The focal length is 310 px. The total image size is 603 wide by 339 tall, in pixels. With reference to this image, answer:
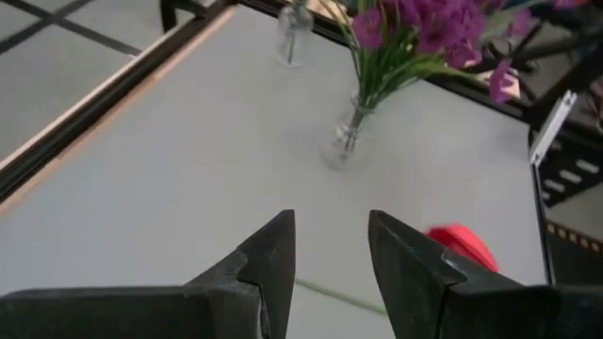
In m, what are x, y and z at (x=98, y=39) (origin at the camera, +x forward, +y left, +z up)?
(1.796, 1.227, 0.797)

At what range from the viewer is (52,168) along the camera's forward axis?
40.6 centimetres

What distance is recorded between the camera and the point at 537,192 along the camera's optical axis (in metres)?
0.575

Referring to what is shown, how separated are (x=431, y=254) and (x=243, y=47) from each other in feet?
2.085

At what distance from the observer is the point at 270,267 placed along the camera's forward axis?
6.6cm

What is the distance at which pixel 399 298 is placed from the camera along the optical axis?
0.080 meters

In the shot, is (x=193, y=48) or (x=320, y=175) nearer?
(x=320, y=175)

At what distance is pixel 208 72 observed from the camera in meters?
0.564

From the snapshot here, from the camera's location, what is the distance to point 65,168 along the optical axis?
1.346 feet

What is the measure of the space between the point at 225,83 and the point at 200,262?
1.078 ft

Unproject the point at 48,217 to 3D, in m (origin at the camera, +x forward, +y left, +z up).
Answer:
(0.372, 0.316, -0.056)

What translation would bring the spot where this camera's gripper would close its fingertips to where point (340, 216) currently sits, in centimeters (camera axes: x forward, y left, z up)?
(34.9, -4.4, -4.6)

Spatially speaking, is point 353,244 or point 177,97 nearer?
point 353,244

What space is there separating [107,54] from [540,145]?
2068 mm

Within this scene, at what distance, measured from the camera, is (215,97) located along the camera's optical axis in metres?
0.536

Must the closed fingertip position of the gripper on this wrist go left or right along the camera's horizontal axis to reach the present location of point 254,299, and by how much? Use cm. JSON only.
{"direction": "left", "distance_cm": 1.9}

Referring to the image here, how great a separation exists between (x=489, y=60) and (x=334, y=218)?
1.561ft

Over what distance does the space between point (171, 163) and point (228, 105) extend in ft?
0.480

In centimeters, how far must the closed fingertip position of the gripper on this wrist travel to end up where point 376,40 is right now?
23.4

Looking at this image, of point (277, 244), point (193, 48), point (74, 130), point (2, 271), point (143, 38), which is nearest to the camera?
point (277, 244)

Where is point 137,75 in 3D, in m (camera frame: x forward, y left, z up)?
(0.509, 0.282, 0.163)

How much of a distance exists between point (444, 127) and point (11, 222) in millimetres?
699

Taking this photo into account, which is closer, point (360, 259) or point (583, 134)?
point (360, 259)

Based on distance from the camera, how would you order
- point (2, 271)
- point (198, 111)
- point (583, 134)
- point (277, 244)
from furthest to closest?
point (583, 134) > point (198, 111) > point (2, 271) > point (277, 244)

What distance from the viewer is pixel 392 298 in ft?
0.278

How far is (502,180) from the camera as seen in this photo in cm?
57.3

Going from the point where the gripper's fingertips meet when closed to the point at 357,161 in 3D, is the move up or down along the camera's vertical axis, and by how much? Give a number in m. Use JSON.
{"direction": "up", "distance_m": 0.038}
